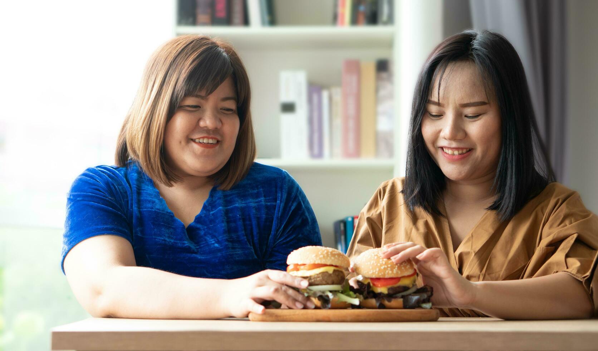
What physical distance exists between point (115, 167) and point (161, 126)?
205 mm

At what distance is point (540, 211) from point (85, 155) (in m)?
1.81

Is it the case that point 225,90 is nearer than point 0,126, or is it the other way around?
point 225,90

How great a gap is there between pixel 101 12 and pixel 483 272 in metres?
1.95

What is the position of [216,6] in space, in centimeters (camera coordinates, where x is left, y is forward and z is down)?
(34, 232, -69)

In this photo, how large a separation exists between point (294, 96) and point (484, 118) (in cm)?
113

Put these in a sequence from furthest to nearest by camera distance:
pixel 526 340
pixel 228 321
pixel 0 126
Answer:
1. pixel 0 126
2. pixel 228 321
3. pixel 526 340

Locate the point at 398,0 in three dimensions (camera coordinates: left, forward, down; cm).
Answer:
(-41, 232, -72)

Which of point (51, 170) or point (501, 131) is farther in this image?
point (51, 170)

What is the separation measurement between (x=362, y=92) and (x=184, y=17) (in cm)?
80

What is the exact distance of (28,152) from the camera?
230cm

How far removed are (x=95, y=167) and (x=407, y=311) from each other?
836 mm

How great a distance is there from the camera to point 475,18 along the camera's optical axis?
2461mm

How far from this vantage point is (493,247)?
1.34 m

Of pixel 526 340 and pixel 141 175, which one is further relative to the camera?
pixel 141 175

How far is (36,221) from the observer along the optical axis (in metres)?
2.30

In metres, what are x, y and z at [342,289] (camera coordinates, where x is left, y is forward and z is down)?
(-0.08, 1.07, 0.22)

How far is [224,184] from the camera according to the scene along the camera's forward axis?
1436mm

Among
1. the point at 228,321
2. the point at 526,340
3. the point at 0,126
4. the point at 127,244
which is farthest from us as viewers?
the point at 0,126

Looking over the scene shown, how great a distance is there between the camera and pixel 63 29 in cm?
240

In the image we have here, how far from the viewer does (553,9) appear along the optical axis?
240 centimetres

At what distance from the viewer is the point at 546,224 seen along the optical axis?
1.29 meters

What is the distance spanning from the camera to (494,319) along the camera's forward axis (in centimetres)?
113
